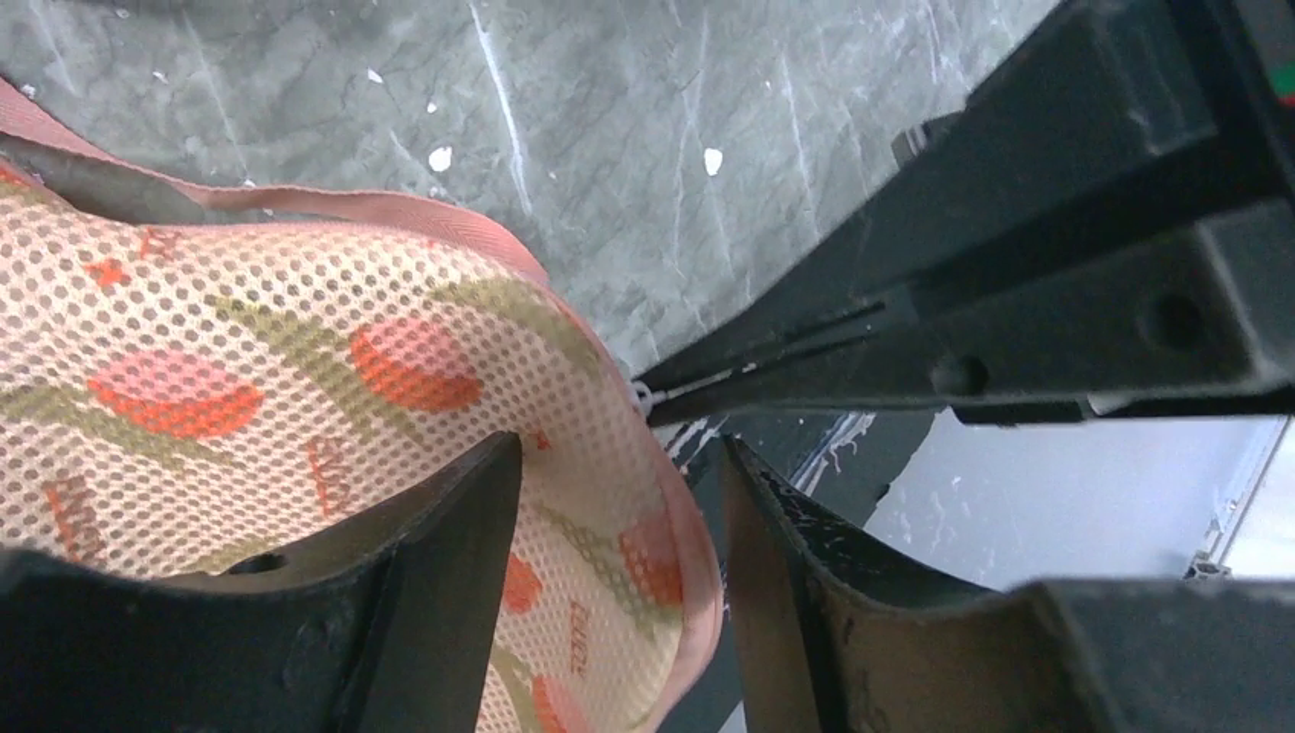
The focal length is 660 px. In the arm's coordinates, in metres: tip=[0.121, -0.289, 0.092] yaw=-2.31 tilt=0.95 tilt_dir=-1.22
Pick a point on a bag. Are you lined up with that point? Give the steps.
Bag: pixel (258, 367)
Where the gripper would land if lowered vertically: (618, 448)
Gap right in the picture ≈ -0.069 m
Gap up in the picture ≈ 0.018 m
Picture right, in the arm's axes = (cos(yaw), sin(yaw)) = (cos(-2.31), sin(-2.31)) = (-0.674, -0.739)
Picture up, in the arm's axes = (-sin(yaw), cos(yaw)) = (0.739, -0.674)
Move = gap right · picture right + gap up · picture up = -0.069 · (-0.674, -0.739) + 0.018 · (0.739, -0.674) = (0.060, 0.039) m
New position = tip + move = (0.121, -0.289) + (0.060, 0.039) = (0.181, -0.250) m
Length of the move = √(0.060² + 0.039²) = 0.072 m
Lined up (within 0.02 m)? 0.072 ≥ 0.02, so no
